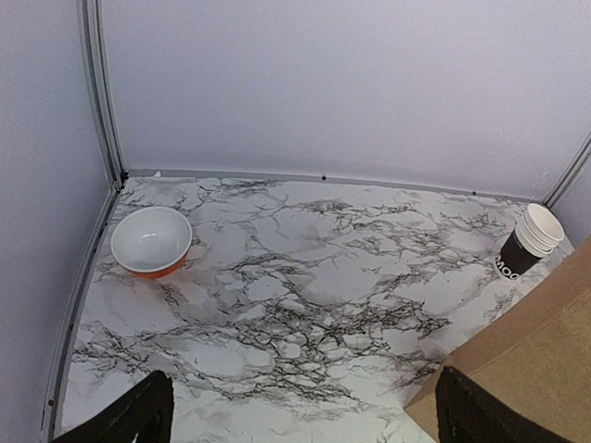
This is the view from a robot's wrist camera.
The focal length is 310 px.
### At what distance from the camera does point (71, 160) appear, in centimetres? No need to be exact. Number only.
41

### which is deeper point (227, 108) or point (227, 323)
point (227, 108)

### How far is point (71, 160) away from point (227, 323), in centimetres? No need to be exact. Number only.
36

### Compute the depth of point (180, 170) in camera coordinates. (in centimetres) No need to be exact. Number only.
60

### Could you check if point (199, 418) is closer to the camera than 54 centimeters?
yes

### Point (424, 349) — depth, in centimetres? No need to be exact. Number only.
40

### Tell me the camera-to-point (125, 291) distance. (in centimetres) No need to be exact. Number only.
39

